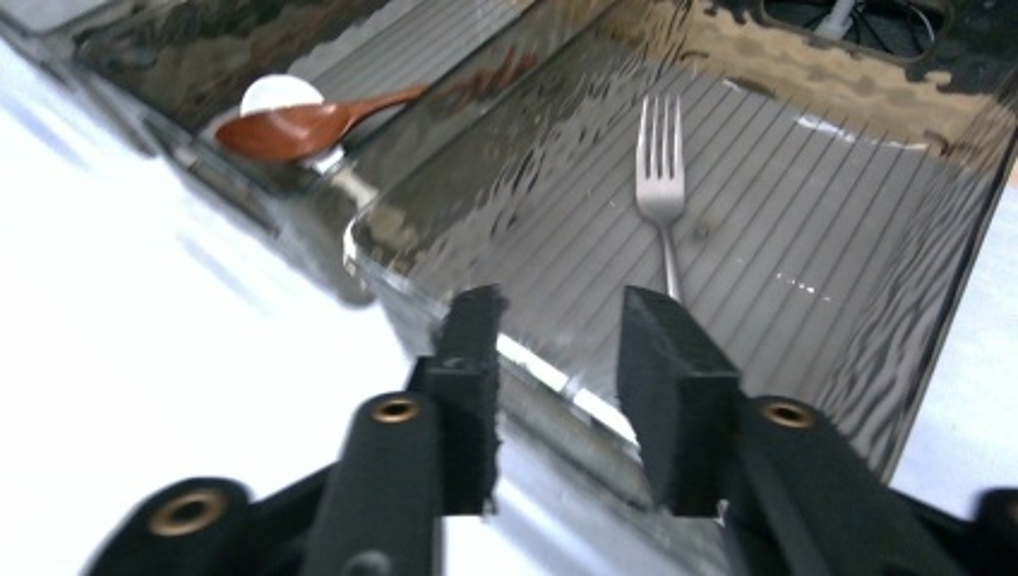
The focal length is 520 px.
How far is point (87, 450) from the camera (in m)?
0.211
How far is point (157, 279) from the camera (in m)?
0.254
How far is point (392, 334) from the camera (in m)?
0.228
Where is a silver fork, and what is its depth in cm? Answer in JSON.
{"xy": [659, 142], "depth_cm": 27.6}
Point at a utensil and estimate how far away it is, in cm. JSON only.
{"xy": [286, 133], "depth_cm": 26.3}
